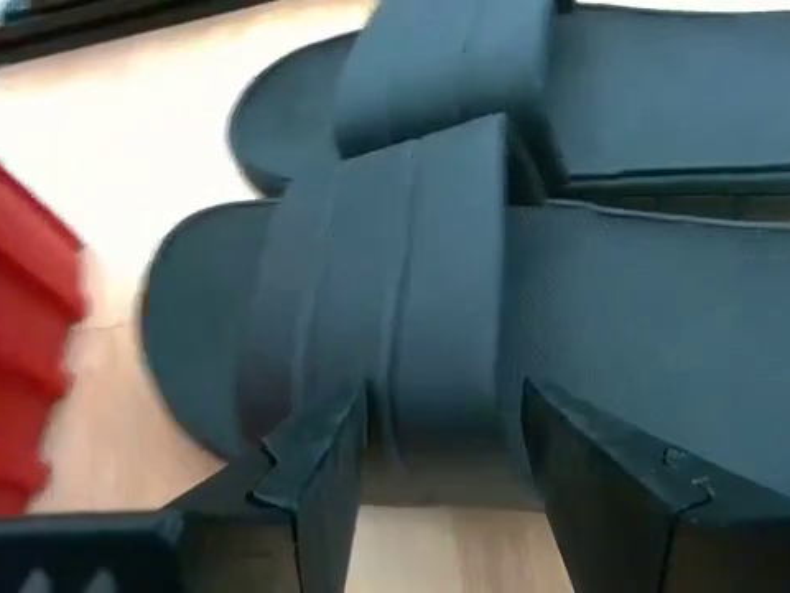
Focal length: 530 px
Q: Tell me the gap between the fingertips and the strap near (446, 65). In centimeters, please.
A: 10.0 centimeters.
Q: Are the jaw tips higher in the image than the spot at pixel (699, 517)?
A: Yes.
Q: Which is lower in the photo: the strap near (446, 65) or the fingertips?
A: The fingertips.
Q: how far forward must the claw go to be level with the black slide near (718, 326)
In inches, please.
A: 1.3 inches.
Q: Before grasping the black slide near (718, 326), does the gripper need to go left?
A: No.
